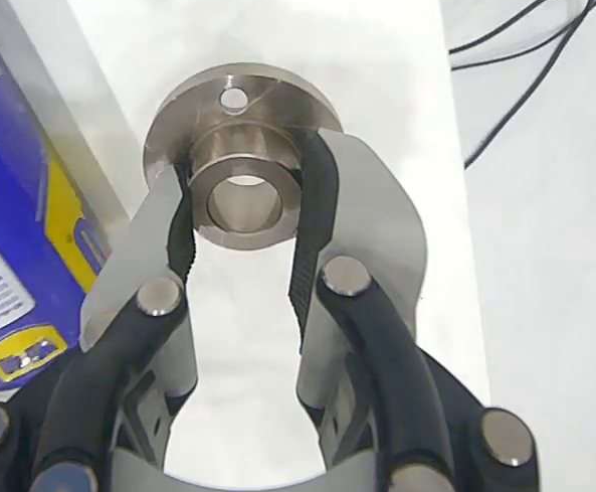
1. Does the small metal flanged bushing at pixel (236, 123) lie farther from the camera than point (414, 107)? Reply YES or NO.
NO
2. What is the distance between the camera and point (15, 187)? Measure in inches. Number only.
5.3
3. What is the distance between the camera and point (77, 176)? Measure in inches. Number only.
7.2
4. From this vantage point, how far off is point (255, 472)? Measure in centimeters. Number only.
30.6
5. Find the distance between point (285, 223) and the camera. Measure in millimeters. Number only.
131
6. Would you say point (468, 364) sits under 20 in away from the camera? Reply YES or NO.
YES
